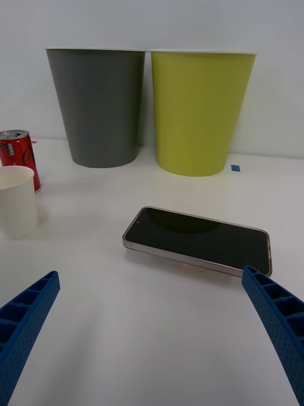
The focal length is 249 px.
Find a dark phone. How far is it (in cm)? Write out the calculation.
Pixel: (197, 239)
Edge pixels: (128, 227), (271, 257)
Span in pixels = sqrt((271 - 128)**2 + (257 - 227)**2) = 146 px
Actual span ~ 16.4 cm
Depth = focal length * actual span / span in pixels = 249 * 16.4 / 146 = 28.0 cm
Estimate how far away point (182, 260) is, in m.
0.264
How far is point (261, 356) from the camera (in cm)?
21.2
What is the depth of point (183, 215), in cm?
32.9
